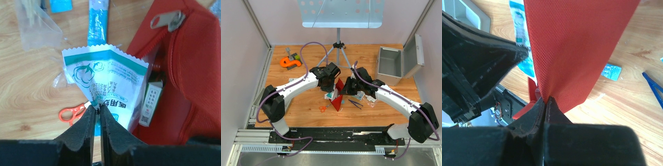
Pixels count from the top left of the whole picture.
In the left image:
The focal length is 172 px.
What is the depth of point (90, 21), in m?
0.209
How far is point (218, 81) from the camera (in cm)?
9.8
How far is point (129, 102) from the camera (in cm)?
13.7
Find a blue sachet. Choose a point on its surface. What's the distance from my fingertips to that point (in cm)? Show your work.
Where the fingertips would meet: pixel (97, 109), depth ≈ 14.9 cm
Blue sachet: pixel (97, 16), depth ≈ 20.5 cm
Ahead = object depth - fingertip depth = 20.5 - 14.9 = 5.6 cm
Right of the fingertips ≈ 0.0 cm
Down from the fingertips ≈ -10.5 cm
Distance = √(ahead² + right² + down²) = √(5.6² + 0.0² + (-10.5)²) = 11.9 cm
